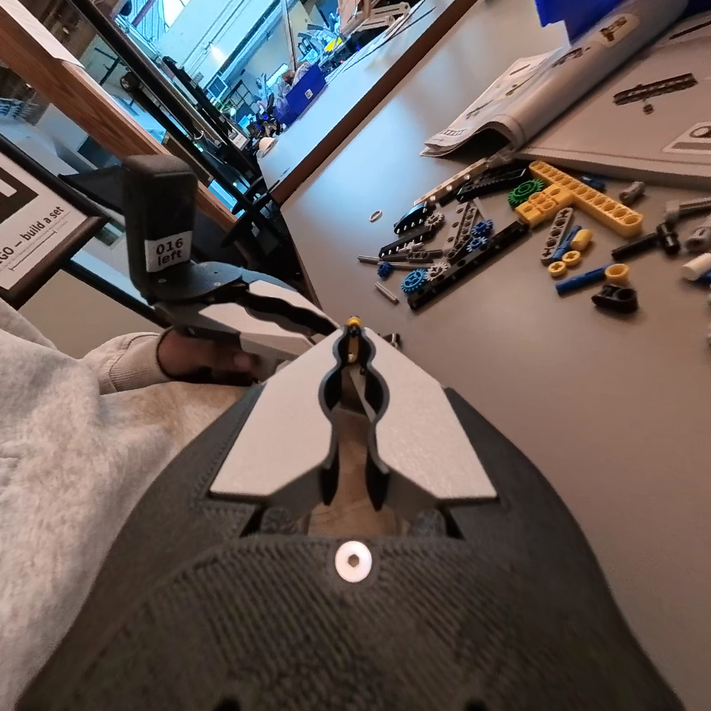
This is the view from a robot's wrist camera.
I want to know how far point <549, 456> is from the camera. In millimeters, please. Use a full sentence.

Along the camera's viewing axis, point <549, 456> is 118 millimeters out.

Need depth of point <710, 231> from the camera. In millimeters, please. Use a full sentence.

Looking through the camera, point <710, 231> is about 120 millimeters away.

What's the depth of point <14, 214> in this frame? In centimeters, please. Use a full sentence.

The distance from the camera to point <14, 214> is 49.2 centimeters.

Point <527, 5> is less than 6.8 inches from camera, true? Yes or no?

No.

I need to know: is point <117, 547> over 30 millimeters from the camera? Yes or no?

Yes.

